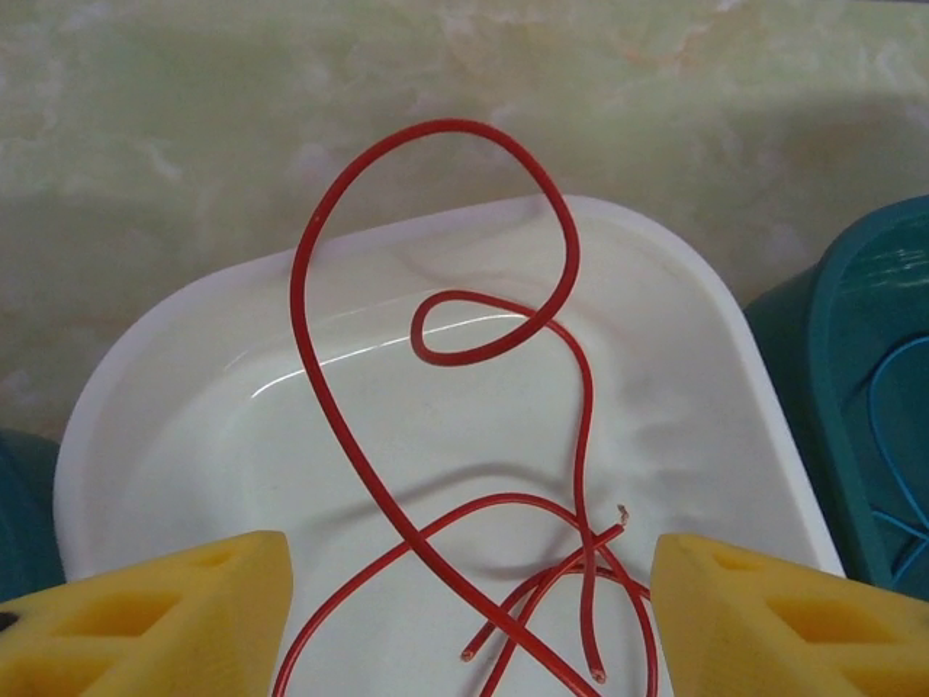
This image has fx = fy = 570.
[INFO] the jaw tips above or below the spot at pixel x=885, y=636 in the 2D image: above
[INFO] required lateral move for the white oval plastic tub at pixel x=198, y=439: left
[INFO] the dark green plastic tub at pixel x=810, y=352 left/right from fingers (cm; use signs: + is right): +8.7
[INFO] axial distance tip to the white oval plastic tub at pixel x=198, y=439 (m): 0.057
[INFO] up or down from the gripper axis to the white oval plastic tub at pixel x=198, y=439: down
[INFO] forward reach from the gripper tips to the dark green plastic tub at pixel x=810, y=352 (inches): 2.4
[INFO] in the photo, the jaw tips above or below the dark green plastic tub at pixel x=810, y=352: below
